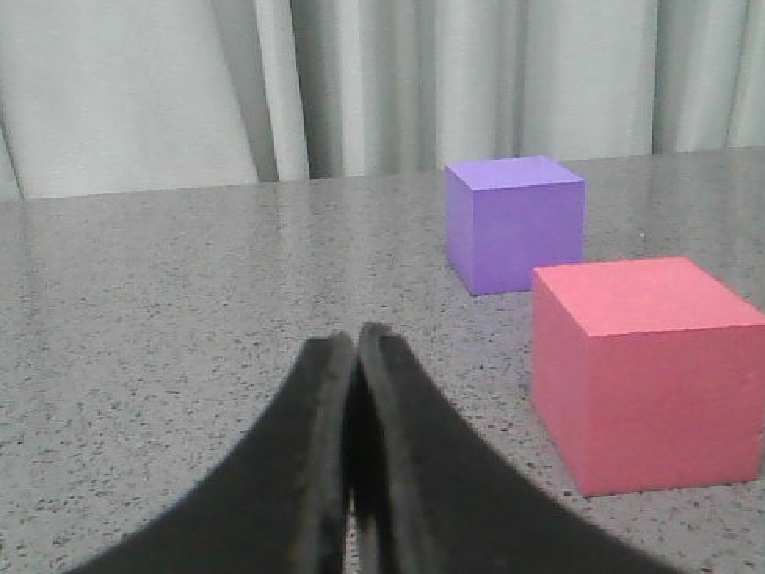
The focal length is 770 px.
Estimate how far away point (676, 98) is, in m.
0.689
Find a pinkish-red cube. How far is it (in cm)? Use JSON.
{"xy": [652, 359], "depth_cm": 24.2}
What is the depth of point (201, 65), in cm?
62.8
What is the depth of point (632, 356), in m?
0.241
